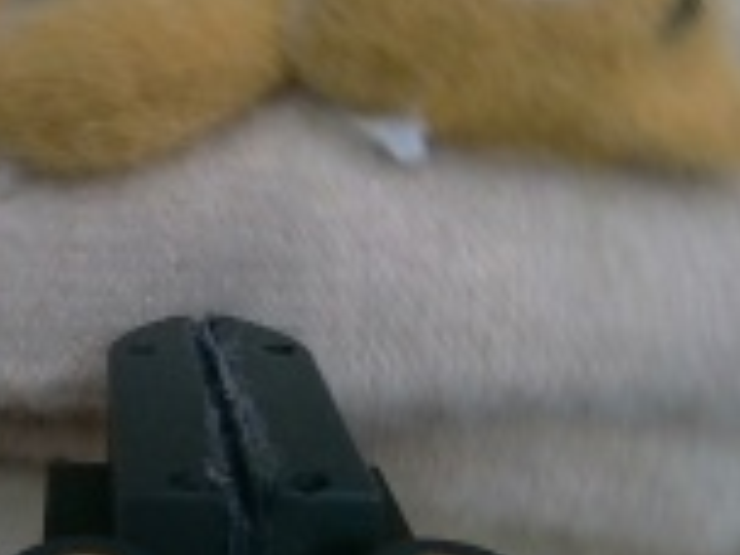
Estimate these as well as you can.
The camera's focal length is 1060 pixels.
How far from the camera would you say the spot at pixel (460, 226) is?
roughly 4.6 in
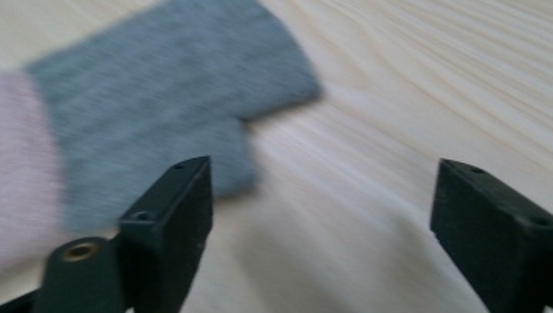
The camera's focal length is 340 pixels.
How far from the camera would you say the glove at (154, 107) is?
roughly 5.4 in
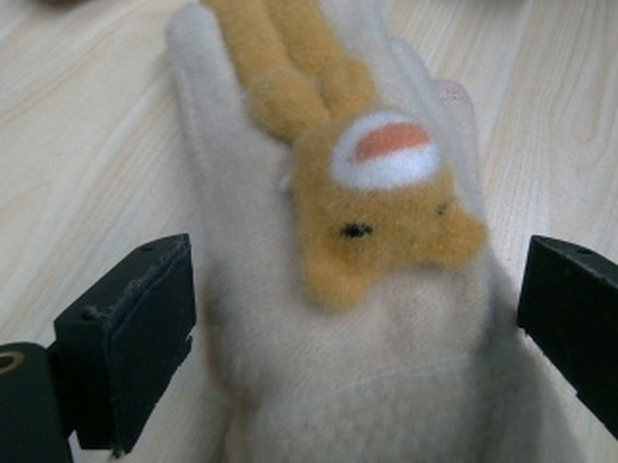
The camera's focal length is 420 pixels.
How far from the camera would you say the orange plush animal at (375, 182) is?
roughly 3.4 in
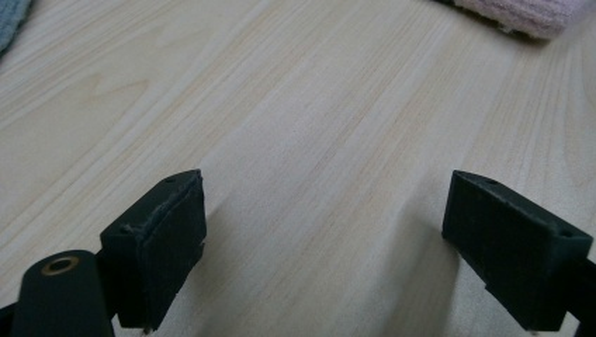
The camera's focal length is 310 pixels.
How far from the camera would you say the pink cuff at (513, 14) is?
roughly 5.5 in
